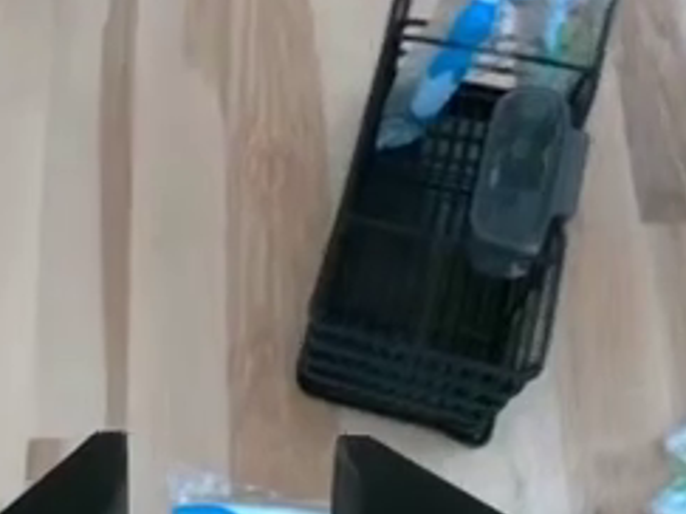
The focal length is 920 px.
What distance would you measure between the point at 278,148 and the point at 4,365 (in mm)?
161

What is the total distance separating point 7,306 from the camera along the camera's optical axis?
0.399 m

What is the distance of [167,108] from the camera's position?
43.9cm

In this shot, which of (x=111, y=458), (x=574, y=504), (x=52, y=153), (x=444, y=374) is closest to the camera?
(x=111, y=458)

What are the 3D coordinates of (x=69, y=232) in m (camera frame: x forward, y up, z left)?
(0.413, 0.012, 0.127)

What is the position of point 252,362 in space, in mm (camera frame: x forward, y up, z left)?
(396, -46, 39)

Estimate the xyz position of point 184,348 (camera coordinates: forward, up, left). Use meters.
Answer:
(0.396, -0.040, 0.069)

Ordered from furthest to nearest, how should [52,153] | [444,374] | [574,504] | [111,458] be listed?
[52,153]
[574,504]
[444,374]
[111,458]

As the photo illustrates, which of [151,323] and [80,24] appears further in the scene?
[80,24]

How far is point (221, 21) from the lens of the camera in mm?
458

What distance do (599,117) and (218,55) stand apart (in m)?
0.176

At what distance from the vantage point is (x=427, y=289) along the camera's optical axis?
0.405 metres

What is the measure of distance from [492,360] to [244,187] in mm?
133

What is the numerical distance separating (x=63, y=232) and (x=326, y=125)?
132 mm

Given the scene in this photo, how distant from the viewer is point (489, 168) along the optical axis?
33.7cm

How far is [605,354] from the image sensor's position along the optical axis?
0.406 m

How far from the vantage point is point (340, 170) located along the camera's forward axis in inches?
17.01

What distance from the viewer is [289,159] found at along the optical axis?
0.432m

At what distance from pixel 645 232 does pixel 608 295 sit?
33 mm

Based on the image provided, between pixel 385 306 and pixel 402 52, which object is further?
pixel 385 306

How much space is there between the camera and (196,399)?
389mm

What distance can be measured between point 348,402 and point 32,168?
187 millimetres

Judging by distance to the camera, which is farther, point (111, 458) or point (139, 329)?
point (139, 329)
